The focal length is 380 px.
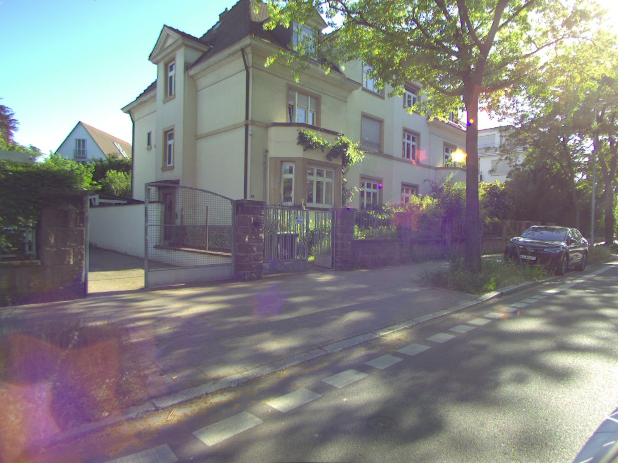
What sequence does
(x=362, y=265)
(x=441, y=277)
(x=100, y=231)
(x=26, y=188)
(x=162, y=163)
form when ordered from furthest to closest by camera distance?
(x=162, y=163)
(x=100, y=231)
(x=362, y=265)
(x=441, y=277)
(x=26, y=188)

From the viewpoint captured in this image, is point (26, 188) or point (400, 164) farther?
point (400, 164)

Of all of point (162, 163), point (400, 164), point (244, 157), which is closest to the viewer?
point (244, 157)

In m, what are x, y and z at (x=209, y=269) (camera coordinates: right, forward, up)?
(-2.17, 8.41, -0.79)

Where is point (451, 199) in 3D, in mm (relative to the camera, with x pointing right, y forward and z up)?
(6119, 16425, 1316)

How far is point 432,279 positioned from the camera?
31.2 feet

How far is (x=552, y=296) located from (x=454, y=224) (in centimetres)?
1125

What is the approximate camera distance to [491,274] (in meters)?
9.73

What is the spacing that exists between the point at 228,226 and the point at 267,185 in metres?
6.92

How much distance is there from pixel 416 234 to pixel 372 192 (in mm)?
6946

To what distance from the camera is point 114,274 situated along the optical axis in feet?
29.6

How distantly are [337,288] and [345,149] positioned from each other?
9456 millimetres

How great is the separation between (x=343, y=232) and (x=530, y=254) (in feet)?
22.6

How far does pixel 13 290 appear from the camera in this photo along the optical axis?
587 centimetres

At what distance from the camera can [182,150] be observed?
57.6 feet

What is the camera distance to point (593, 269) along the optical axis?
14.3 meters

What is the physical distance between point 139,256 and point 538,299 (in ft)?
39.1

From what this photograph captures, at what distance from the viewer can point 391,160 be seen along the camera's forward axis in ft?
71.4

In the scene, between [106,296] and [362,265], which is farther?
[362,265]

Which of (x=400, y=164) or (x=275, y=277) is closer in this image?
(x=275, y=277)

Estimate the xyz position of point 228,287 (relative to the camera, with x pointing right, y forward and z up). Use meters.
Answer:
(-1.63, 7.77, -1.09)

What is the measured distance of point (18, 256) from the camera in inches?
244

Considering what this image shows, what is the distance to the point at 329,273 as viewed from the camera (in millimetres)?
10165
